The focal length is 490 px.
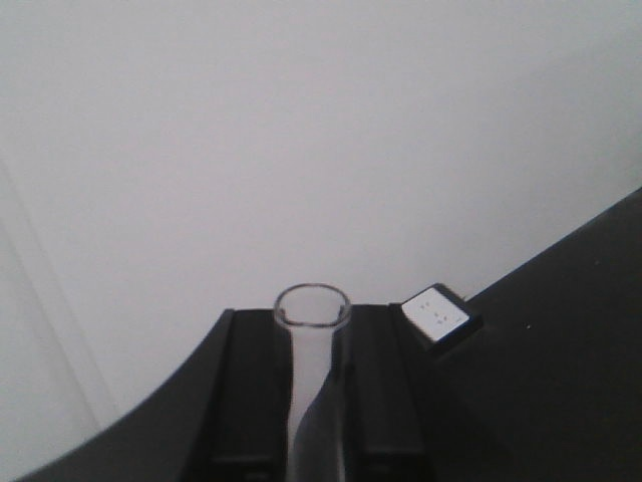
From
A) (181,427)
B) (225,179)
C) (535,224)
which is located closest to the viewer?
(181,427)

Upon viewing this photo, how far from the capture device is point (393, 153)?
84.0 cm

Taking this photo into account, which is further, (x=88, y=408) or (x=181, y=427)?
(x=88, y=408)

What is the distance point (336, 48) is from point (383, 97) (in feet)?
0.376

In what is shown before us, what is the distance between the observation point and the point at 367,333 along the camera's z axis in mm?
106

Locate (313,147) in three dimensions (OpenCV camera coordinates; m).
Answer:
(0.003, -0.113, 0.760)

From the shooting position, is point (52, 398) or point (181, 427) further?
point (52, 398)

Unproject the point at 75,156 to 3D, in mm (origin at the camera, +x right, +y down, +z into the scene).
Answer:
(-280, -77, 593)

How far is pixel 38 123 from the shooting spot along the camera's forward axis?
572mm

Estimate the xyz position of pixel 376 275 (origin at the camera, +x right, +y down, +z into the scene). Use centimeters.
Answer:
(11.0, 9.3, 83.2)

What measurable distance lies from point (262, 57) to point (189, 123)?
149mm

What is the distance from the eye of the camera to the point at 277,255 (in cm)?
73.6

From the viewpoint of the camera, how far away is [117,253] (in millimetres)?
622

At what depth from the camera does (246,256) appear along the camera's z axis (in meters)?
0.710

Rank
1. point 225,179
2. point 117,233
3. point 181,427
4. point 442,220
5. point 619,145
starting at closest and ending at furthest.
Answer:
1. point 181,427
2. point 117,233
3. point 225,179
4. point 442,220
5. point 619,145

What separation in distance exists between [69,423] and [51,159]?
31.5 cm

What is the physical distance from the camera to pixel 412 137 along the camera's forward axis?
861 mm

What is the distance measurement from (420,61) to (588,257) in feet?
1.661

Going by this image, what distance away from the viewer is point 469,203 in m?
0.940

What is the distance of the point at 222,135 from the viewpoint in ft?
2.251

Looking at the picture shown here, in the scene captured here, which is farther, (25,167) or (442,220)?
(442,220)

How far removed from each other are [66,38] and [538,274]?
88.2 cm

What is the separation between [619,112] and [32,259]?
1.252m
